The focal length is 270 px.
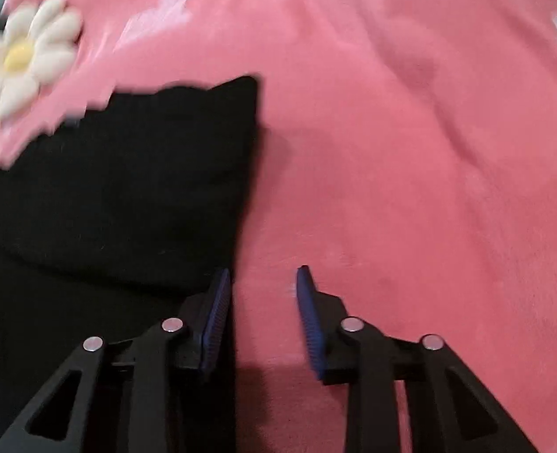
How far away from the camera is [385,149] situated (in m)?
0.17

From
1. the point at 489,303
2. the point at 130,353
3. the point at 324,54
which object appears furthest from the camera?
the point at 324,54

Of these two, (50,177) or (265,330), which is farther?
(50,177)

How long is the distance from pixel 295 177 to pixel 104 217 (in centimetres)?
11.4

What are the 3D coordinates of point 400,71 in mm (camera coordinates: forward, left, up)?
(197, -112, 135)

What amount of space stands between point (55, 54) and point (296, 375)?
0.94 m

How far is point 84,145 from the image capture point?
17.4 centimetres

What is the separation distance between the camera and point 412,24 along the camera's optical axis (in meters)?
0.17

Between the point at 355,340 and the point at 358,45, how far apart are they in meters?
0.29

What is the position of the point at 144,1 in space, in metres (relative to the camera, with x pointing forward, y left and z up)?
(0.468, 0.350, 0.587)

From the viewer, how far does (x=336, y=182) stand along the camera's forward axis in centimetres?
15.6

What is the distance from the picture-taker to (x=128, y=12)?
1.577 feet

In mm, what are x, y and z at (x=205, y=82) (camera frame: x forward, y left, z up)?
(221, 67, 132)

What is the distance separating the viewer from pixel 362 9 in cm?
21.8

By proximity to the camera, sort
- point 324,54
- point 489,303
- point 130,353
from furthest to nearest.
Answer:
1. point 324,54
2. point 489,303
3. point 130,353

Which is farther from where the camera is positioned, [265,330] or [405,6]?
[405,6]

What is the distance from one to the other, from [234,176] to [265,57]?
0.18 meters

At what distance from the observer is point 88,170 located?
156 mm

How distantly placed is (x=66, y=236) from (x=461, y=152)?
0.850 feet

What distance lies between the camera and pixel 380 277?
0.412ft

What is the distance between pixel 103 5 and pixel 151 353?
926 mm

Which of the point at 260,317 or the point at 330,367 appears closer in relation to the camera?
the point at 330,367

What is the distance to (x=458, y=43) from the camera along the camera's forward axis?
152mm
